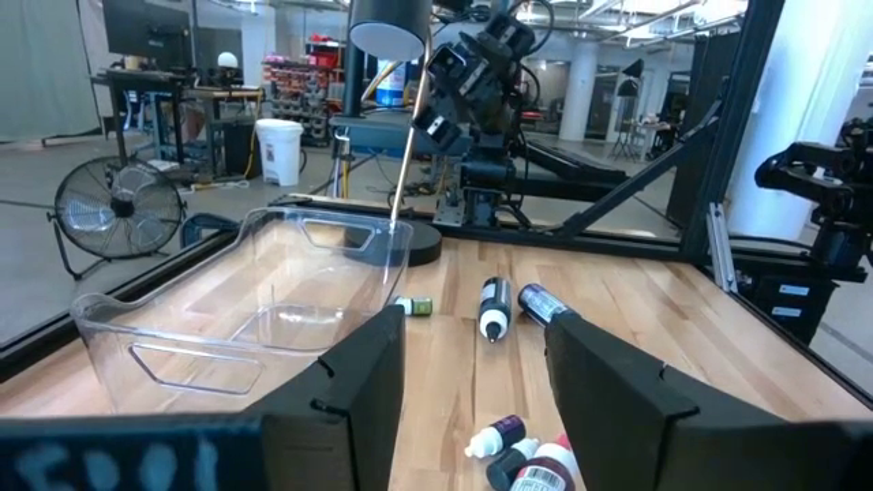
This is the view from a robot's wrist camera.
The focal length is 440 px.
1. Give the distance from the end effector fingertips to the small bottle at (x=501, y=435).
~232 millimeters.
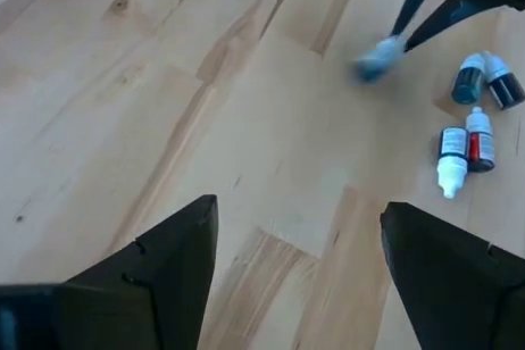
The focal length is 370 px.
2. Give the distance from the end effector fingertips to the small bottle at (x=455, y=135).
~176 millimeters.
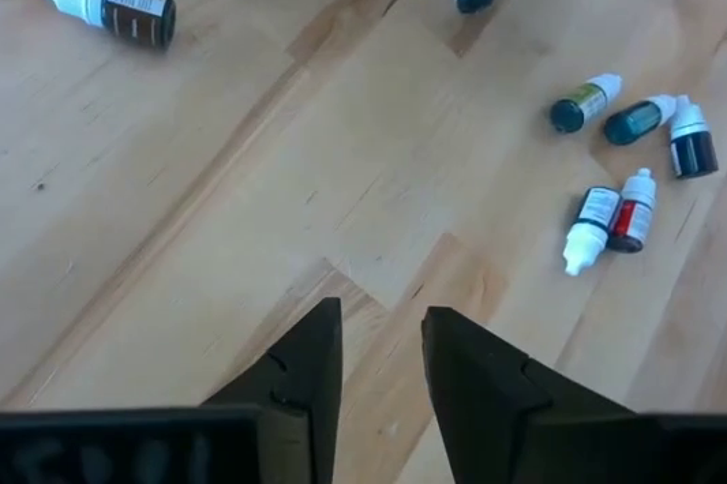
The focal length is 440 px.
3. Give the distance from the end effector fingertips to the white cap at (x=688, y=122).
~250 millimeters.
